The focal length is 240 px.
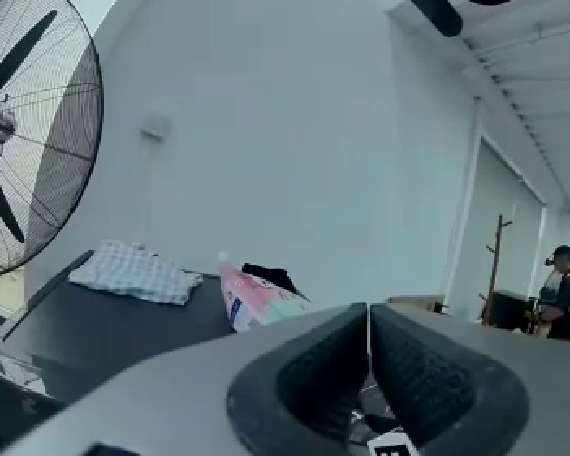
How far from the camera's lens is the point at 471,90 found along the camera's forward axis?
1551 millimetres

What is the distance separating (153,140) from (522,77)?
2877mm

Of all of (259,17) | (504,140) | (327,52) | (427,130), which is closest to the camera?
(259,17)

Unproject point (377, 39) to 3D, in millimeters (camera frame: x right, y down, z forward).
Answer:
(505, -1167, 1158)

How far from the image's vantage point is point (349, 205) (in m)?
1.336

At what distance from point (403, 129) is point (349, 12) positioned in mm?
822

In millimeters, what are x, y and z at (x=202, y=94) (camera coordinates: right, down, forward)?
(-383, -543, 982)

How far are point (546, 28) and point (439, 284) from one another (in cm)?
230.4

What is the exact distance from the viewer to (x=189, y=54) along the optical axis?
3.018ft

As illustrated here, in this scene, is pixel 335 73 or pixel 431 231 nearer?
pixel 335 73

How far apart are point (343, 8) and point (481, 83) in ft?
4.987

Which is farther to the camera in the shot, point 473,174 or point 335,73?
point 473,174

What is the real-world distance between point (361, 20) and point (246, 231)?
4.524ft

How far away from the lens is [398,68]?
125.2cm

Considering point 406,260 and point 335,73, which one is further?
point 406,260

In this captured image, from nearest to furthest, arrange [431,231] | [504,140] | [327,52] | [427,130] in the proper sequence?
[327,52]
[427,130]
[431,231]
[504,140]

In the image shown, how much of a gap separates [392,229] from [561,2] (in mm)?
2013

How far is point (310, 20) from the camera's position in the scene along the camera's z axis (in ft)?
3.341

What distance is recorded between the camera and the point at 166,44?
2.891 ft

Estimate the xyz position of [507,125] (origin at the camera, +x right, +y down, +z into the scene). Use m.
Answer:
(2.429, -1.087, 1.809)

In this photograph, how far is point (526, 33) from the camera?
0.844m

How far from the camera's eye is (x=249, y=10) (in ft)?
3.050

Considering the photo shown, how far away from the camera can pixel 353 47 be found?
1127 millimetres
